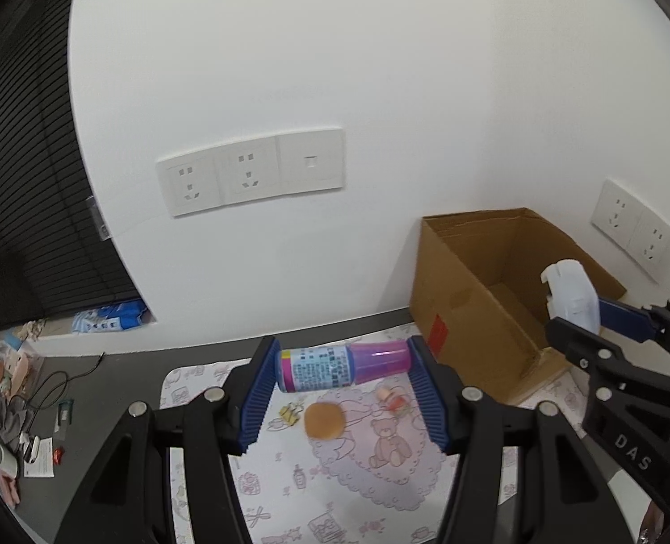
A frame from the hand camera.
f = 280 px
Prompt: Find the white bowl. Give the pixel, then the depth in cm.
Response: I can't find the white bowl in this picture.

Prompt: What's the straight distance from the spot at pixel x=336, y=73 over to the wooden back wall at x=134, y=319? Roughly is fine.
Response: I can't answer that: there isn't a wooden back wall in the photo.

